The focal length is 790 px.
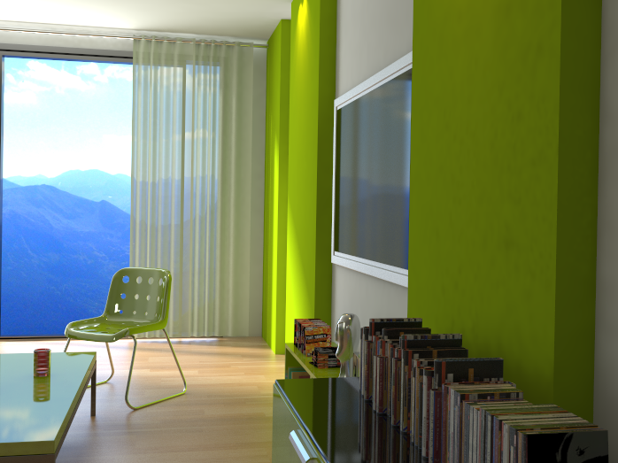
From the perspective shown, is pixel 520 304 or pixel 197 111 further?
pixel 197 111

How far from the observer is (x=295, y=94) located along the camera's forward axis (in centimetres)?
542

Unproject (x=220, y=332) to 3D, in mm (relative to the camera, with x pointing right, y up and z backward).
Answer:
(-770, -876, -6886)

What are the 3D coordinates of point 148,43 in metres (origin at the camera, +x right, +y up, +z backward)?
(-1.37, 1.60, -6.74)

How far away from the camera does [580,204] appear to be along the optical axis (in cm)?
177

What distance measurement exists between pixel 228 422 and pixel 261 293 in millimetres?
2894

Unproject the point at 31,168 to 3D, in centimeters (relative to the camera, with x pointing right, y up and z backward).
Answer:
(-436, 99, -1257)

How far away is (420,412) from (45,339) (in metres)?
5.52

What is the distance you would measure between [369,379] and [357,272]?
174 centimetres

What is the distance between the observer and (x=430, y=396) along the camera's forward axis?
5.63ft

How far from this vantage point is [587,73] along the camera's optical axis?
5.77ft

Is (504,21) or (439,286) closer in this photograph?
(504,21)

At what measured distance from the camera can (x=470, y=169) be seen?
2.27m

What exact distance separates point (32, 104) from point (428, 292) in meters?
11.2

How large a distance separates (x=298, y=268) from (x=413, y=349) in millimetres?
3196

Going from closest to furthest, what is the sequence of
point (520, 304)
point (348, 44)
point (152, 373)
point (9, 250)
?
1. point (520, 304)
2. point (348, 44)
3. point (152, 373)
4. point (9, 250)

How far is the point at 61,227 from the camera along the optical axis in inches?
501

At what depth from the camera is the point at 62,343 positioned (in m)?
6.60

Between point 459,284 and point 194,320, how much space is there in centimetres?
479

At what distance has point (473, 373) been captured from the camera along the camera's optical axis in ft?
5.74

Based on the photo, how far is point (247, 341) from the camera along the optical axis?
22.4 ft

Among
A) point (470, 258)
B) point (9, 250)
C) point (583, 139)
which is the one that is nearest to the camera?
point (583, 139)

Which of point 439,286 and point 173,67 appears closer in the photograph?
point 439,286
